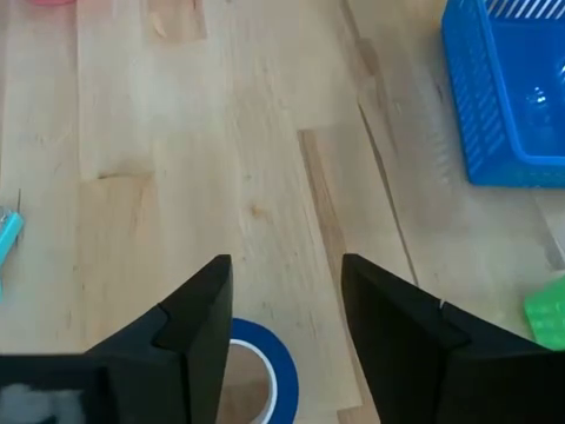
Query: How far does pixel (247,250) lie from the point of view of this shot?
Result: 8.3 in.
Query: Is it the case that pixel (53,245) is closer to the camera than pixel (400,21)? Yes or no?
Result: Yes.
Query: Checking: how far is pixel (134,86) from pixel (53,245)?
Result: 4.3 in.
Query: What depth does the camera see pixel (490,271) at?
Result: 8.6 in.
Query: Range to pixel (465,27)?
Result: 9.0 in.
Query: Let me know the depth of pixel (81,147).
Result: 8.7 in.
